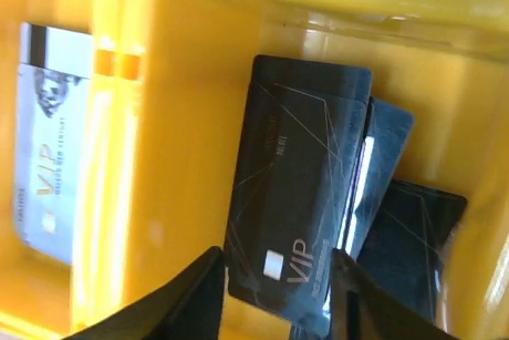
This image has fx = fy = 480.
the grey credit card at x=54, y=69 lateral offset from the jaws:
Left: 10.8 cm
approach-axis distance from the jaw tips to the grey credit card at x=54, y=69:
10.8 cm
